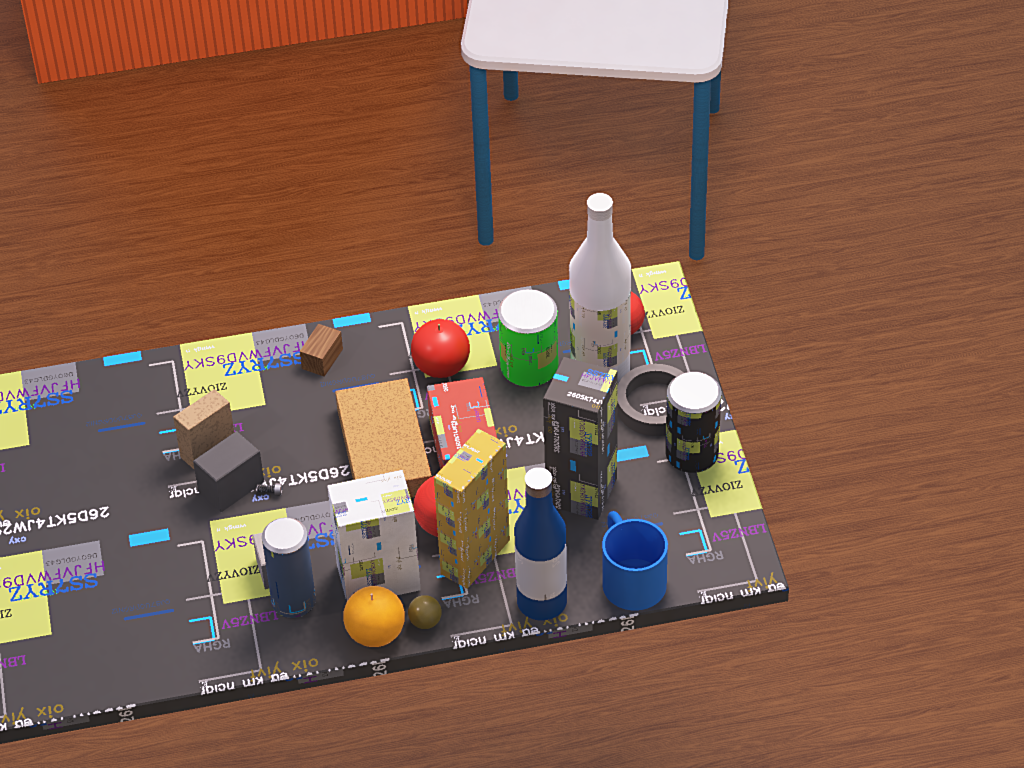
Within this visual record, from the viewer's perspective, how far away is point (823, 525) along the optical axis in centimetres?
460.5

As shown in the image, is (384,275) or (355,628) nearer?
(355,628)

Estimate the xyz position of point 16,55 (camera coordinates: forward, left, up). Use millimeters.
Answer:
(5407, 956, 634)

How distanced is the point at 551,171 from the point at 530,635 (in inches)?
77.59

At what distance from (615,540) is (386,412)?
356mm

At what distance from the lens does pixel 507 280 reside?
4984 millimetres

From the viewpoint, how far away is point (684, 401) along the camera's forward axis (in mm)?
3384

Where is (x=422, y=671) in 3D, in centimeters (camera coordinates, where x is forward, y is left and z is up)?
(443.4, 14.2, -45.5)

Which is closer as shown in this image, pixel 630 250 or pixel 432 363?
pixel 432 363

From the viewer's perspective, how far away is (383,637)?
327.0 cm

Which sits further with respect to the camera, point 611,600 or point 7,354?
point 7,354

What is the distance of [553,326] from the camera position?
11.491ft

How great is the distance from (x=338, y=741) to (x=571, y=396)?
48.83 inches

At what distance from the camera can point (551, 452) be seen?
3.36 metres

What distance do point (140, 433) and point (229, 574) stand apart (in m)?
0.26

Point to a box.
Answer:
(203, 426)

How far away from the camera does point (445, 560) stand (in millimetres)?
3345

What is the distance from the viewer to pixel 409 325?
3.64m
